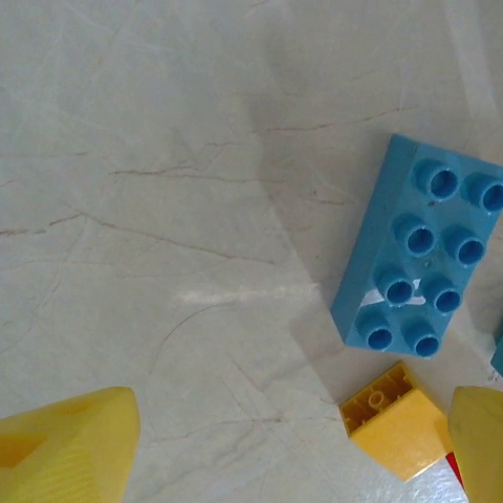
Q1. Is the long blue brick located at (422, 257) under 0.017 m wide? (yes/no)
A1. no

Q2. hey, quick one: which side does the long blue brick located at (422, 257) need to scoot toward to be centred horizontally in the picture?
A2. left

